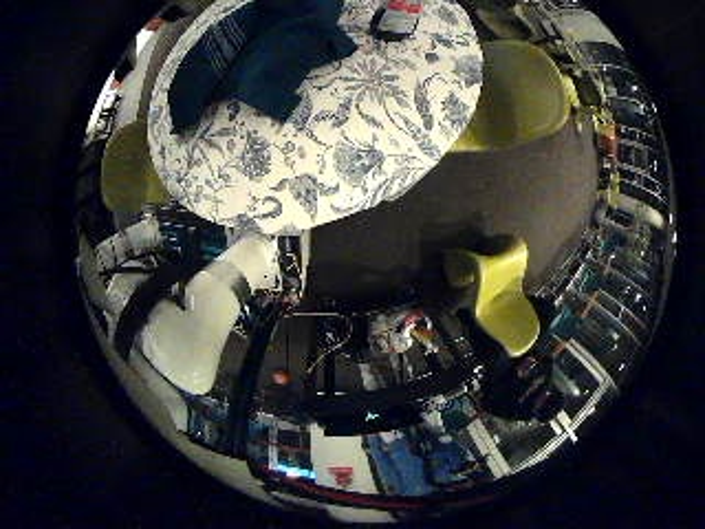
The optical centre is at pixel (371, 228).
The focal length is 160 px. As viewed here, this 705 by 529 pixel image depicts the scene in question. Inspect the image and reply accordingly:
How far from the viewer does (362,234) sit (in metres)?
1.19

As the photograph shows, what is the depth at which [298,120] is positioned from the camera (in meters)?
0.24

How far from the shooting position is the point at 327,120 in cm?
24.7

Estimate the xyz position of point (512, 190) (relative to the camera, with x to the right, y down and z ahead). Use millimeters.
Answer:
(1436, -322, 1403)

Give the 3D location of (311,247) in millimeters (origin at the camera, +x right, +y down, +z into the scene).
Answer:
(-462, 192, 1141)

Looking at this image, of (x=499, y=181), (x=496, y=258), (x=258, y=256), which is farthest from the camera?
(x=499, y=181)

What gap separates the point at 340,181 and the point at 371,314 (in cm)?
105.5

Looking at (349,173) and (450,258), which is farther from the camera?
(450,258)

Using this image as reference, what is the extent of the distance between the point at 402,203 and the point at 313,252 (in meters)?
0.74

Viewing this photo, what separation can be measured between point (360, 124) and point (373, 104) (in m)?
0.04

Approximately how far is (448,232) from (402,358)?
1.12 metres

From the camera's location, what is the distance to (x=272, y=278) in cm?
34.8

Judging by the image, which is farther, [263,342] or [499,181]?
[499,181]

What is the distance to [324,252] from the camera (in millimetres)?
1171

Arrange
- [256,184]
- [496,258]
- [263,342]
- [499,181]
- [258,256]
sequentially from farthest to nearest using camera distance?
[499,181] > [496,258] > [263,342] > [258,256] > [256,184]

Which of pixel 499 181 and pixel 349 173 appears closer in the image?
pixel 349 173

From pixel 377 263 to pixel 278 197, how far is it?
1.09 meters

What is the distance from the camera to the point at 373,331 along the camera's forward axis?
1.07 m

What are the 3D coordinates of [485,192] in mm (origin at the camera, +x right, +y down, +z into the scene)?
(1016, -263, 1335)

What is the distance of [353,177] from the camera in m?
0.28

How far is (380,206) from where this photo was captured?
116.8 centimetres

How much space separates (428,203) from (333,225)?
0.73m

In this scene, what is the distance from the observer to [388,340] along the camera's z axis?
1.09 meters
